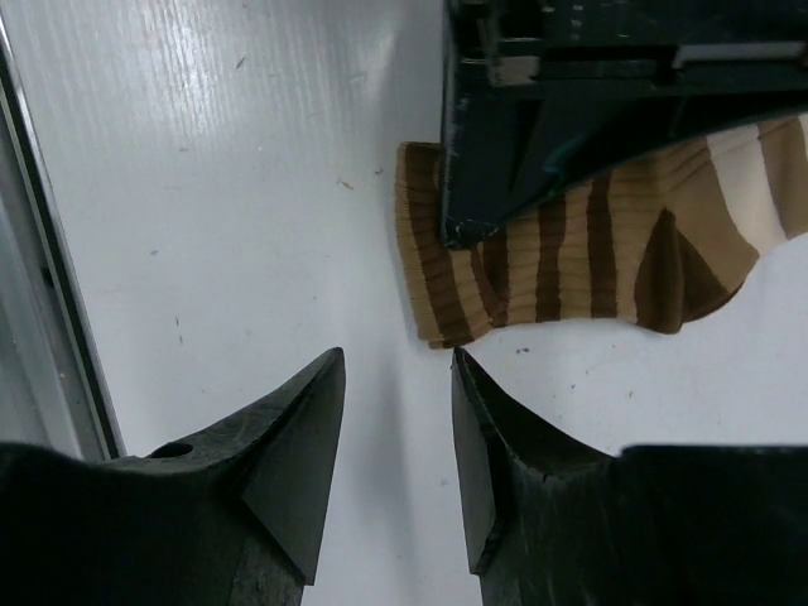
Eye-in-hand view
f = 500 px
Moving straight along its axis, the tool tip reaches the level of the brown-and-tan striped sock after 85 millimetres.
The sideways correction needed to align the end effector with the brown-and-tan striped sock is 115 millimetres right.
